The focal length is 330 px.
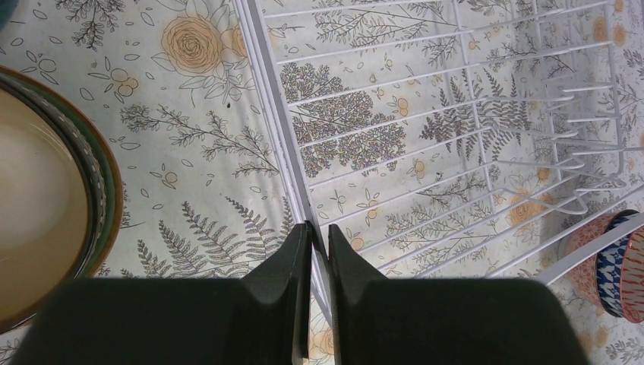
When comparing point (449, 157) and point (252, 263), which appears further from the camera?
point (449, 157)

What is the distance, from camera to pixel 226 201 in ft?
0.778

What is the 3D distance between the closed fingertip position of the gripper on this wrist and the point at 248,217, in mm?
109

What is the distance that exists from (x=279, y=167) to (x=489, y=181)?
9.00 inches

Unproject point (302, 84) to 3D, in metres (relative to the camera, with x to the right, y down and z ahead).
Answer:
(-0.017, -0.080, 0.258)

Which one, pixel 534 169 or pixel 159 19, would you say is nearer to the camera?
pixel 159 19

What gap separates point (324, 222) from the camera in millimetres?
269

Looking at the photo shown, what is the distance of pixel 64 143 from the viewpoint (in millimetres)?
127

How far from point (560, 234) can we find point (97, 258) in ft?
1.425

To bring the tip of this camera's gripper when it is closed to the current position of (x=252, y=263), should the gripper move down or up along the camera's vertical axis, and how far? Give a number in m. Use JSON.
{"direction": "down", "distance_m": 0.040}

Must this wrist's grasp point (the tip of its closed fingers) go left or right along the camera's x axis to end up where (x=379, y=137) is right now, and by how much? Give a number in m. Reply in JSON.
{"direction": "right", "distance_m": 0.051}

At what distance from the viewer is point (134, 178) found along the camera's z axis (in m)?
0.213

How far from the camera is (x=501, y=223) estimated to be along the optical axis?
1.159 ft

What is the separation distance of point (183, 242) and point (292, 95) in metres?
0.135

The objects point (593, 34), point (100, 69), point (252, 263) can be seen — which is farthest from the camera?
point (593, 34)

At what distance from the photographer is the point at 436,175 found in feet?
1.031

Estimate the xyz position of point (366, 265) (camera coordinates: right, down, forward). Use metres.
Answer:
(0.012, 0.023, 0.094)

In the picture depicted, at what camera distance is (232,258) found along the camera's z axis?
240 mm

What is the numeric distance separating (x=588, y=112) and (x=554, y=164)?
0.307 feet

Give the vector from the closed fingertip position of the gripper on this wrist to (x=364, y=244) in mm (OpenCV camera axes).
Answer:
(37, 32, 135)

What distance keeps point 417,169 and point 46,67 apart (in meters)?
0.282

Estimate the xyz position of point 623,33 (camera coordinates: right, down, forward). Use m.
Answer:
(0.401, -0.204, 0.434)

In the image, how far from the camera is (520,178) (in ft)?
1.191

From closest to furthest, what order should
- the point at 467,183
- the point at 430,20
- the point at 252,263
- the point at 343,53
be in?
the point at 252,263
the point at 343,53
the point at 430,20
the point at 467,183

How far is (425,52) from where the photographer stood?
30.4cm

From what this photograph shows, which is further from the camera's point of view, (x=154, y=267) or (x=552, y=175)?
(x=552, y=175)

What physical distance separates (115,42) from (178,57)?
0.037 m
